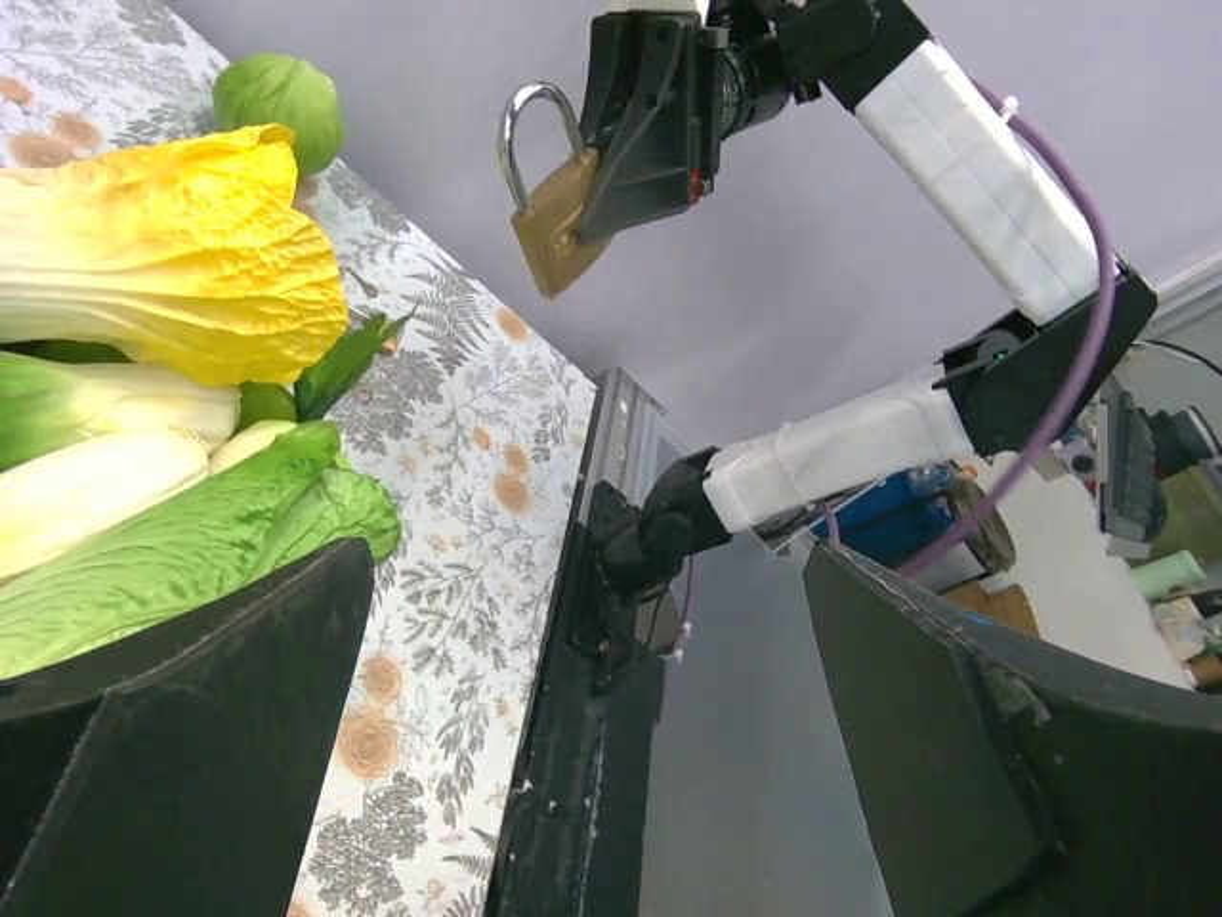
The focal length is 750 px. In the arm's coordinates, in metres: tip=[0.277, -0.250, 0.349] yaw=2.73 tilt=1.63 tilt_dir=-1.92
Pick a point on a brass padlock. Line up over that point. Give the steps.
Brass padlock: at (545, 220)
Going straight down, the gripper lands at: (75, 893)
Offset right in the picture: about 0.025 m
Offset up in the picture: about 0.268 m
Picture right, in the arm's axes = (cos(yaw), sin(yaw)) = (cos(2.73), sin(2.73)) = (-0.916, 0.400)
Picture up, in the arm's axes = (-sin(yaw), cos(yaw)) = (-0.400, -0.916)
Move = offset right * picture right + offset up * picture up = 0.025 * (-0.916, 0.400) + 0.268 * (-0.400, -0.916) = (-0.130, -0.235) m
New position = tip + move = (0.277, -0.250) + (-0.130, -0.235) = (0.147, -0.485) m
Distance to move = sqrt((-0.130)^2 + (-0.235)^2) = 0.269 m
Lined up already (within 0.02 m)? 0.269 >= 0.02, so no
